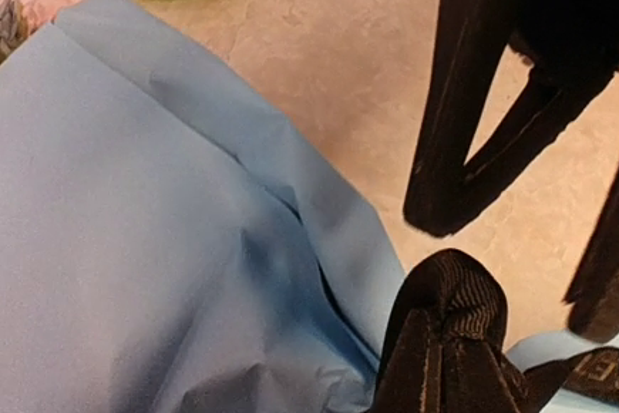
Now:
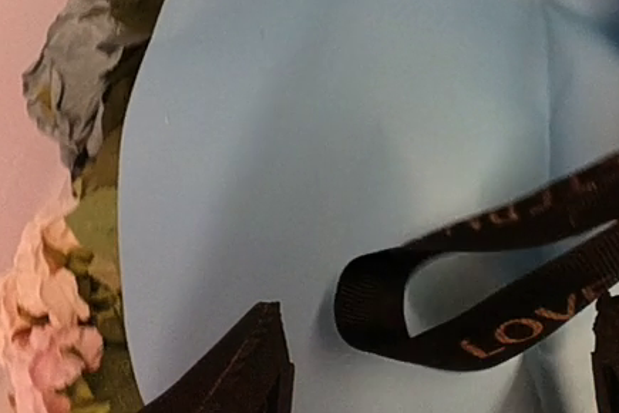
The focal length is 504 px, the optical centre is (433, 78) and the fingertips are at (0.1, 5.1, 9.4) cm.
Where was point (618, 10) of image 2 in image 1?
[281, 266]
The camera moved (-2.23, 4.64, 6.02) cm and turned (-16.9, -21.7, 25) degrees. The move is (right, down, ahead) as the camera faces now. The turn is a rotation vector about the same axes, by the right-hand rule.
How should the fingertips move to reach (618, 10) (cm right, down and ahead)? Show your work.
In image 1: (281, 266)
Lens distortion: too large to triangulate
Depth by eye ≈ 16.9 cm
Right of the camera ≈ 6.5 cm
Down from the camera ≈ -2.4 cm
From the fingertips = (right, down, depth) - fingertips = (6.5, -2.4, 16.9) - (0.1, 5.1, 9.4) = (6.4, -7.5, 7.5) cm
Is that point where the fingertips would close? no
